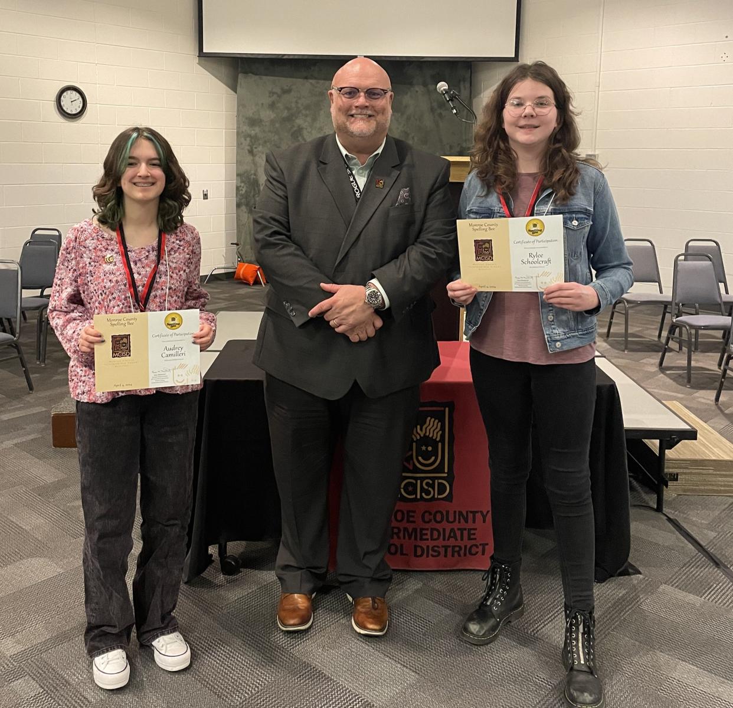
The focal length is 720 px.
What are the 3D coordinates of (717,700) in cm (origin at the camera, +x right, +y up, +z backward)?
(88, -87, -182)

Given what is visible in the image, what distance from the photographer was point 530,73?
1732 mm

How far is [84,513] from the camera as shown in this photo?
1794 mm

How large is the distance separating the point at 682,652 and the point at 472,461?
2.63ft

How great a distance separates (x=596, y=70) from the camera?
748cm

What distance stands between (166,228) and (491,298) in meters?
0.83

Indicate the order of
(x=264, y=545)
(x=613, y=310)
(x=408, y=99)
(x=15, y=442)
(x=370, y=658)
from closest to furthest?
(x=370, y=658) → (x=264, y=545) → (x=15, y=442) → (x=613, y=310) → (x=408, y=99)

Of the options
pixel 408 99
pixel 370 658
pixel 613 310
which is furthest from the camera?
pixel 408 99

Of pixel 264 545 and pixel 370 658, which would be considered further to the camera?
pixel 264 545

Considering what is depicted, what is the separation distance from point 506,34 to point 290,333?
7.13 metres

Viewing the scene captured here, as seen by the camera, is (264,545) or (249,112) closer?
(264,545)

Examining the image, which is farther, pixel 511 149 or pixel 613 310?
pixel 613 310

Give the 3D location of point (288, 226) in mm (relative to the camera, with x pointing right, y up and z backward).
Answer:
(-207, 341, -1926)

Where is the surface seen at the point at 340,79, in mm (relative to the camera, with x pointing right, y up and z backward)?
(-67, 698, -1839)

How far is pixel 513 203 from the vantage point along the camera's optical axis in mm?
1817

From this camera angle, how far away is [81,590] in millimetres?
2322

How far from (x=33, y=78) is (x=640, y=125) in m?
5.91

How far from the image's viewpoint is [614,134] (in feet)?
24.6

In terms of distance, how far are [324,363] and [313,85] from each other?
732 centimetres

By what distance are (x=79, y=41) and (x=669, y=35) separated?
5.73 metres

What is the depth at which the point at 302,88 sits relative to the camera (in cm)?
848

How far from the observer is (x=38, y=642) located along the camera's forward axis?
2.04m

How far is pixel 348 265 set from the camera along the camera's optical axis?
188cm
